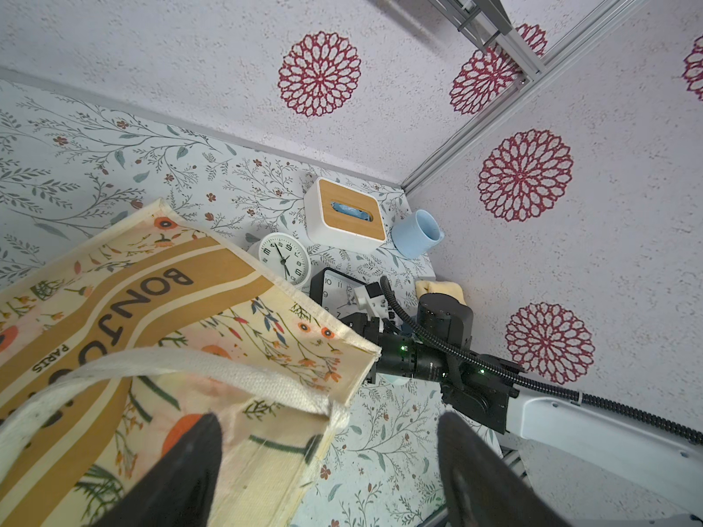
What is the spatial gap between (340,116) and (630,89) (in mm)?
575

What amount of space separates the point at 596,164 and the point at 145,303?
32.60 inches

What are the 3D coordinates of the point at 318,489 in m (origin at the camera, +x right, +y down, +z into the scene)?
(-0.048, 0.302, 0.421)

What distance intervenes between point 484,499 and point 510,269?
0.796 m

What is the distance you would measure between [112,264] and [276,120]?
1.521 feet

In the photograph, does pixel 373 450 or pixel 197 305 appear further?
pixel 373 450

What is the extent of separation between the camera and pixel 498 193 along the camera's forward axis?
2.632 feet

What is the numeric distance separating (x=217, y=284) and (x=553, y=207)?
74.8 cm

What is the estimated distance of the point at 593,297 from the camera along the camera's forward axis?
648mm

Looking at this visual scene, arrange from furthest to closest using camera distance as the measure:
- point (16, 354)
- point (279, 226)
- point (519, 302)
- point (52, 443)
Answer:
1. point (519, 302)
2. point (279, 226)
3. point (16, 354)
4. point (52, 443)

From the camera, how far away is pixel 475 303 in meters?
0.842

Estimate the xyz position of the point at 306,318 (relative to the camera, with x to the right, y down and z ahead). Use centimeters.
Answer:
(-4.5, 4.9, 27.9)

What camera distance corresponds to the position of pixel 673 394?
1.843 feet

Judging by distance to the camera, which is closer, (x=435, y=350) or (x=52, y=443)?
(x=52, y=443)

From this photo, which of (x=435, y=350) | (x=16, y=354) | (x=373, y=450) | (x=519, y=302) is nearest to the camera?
(x=16, y=354)

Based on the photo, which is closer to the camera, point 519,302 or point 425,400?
point 425,400

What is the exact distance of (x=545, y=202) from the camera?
719 mm

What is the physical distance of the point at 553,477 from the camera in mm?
691

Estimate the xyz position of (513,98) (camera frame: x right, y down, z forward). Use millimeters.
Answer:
(397, -382, 750)

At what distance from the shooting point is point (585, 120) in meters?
0.665

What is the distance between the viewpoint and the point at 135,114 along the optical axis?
478mm

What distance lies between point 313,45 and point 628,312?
75.7cm

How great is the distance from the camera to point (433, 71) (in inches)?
25.03
